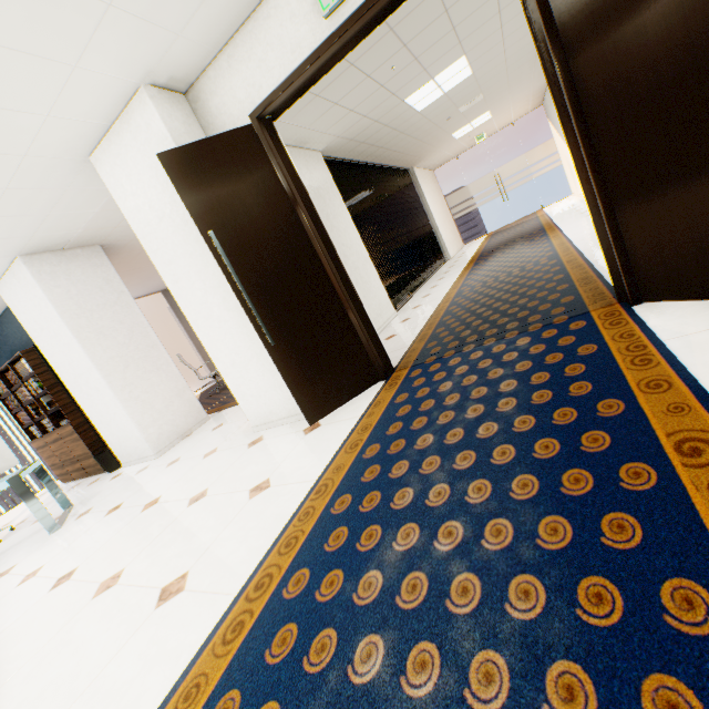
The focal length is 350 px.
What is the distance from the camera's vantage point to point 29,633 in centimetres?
215

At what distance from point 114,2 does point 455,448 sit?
3162mm

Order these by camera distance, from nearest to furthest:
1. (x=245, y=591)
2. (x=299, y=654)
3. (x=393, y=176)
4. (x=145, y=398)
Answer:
(x=299, y=654) < (x=245, y=591) < (x=145, y=398) < (x=393, y=176)

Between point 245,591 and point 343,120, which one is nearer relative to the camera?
point 245,591

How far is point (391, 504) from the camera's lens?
5.42 ft

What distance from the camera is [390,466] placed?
195 cm

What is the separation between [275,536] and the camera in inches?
73.7

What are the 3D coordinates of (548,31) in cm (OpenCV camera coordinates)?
(110, -183, 201)

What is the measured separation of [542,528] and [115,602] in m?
2.31

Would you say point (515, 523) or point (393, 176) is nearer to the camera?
point (515, 523)

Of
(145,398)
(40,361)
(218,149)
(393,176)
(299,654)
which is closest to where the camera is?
(299,654)

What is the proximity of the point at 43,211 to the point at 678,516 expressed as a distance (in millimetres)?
5273

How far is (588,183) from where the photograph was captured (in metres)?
2.27

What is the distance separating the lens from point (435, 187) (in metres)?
12.8

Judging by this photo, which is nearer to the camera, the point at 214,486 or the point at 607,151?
the point at 607,151

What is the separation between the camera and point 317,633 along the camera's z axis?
1.22 meters

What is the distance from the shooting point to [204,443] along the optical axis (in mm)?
4402

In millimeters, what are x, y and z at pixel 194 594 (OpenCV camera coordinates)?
(-788, 1181, 1746)

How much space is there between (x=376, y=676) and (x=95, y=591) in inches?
86.2

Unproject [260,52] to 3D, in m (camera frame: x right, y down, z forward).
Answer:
(-0.71, -2.28, 2.67)

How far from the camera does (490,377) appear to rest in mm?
2379

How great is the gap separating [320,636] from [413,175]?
11.8 meters

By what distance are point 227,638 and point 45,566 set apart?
284cm
